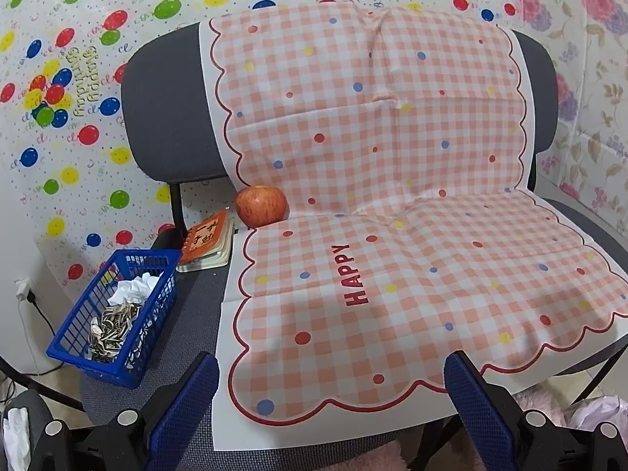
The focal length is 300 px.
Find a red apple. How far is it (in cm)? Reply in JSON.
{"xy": [262, 206], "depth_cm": 43.7}
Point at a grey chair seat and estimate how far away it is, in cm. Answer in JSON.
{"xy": [172, 346], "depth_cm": 28.2}
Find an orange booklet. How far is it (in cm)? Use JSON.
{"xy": [207, 237], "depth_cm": 40.1}
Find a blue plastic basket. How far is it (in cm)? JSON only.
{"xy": [117, 310], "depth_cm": 27.0}
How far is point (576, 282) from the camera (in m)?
0.306
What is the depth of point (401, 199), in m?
0.515
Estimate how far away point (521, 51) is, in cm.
36.8
